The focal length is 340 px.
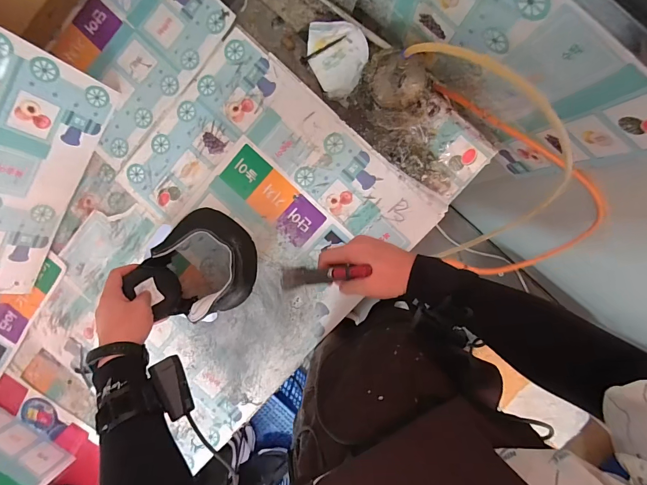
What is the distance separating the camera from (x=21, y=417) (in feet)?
2.554

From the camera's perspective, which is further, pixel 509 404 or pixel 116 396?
pixel 509 404

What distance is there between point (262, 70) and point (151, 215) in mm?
367

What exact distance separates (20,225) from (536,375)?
915 millimetres

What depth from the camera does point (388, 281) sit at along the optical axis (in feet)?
1.381

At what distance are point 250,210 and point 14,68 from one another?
1.495ft

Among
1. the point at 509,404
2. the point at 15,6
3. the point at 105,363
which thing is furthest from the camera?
the point at 509,404

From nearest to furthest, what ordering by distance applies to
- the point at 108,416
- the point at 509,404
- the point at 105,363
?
1. the point at 108,416
2. the point at 105,363
3. the point at 509,404

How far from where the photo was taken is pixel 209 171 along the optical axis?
0.687 m

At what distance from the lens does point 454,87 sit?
0.600 meters

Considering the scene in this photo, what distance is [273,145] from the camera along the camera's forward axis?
0.670 metres

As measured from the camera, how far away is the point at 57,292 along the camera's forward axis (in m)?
0.747

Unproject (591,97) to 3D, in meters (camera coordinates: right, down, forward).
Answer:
(0.312, -0.169, 0.397)

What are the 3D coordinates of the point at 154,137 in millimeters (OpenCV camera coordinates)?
(-344, -213, 696)

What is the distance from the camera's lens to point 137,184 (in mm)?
702

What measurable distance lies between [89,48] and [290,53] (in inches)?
16.38

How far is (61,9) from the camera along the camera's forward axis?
67.9 cm

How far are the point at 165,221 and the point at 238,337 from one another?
0.284 metres

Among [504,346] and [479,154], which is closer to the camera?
[504,346]

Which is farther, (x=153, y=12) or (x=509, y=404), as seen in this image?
(x=509, y=404)

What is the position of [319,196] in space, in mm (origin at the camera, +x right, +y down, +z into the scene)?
(-8, -89, 669)

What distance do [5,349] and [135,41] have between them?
2.422 feet

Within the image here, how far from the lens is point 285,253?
0.683m
